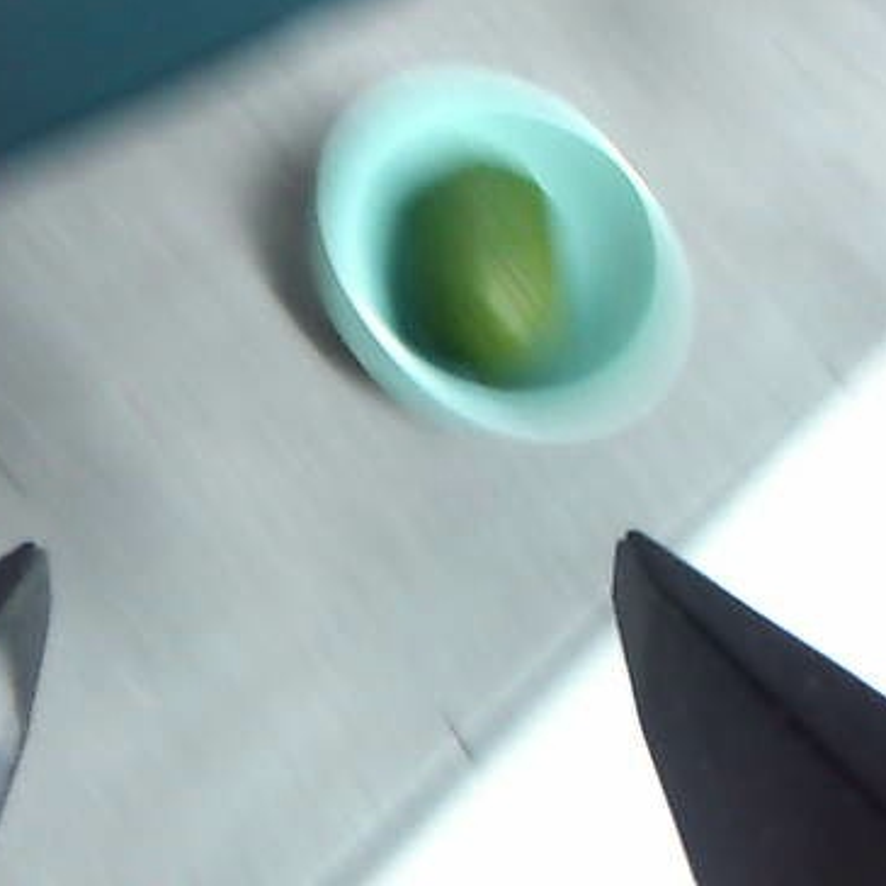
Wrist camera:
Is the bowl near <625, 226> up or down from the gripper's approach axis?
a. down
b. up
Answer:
a.
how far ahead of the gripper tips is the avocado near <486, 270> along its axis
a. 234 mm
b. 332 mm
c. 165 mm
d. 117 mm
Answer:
a.
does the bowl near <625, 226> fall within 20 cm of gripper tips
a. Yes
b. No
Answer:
b.
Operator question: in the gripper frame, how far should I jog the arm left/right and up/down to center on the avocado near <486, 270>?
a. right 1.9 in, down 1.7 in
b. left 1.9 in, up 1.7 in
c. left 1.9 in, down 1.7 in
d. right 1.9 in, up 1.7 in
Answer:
a.
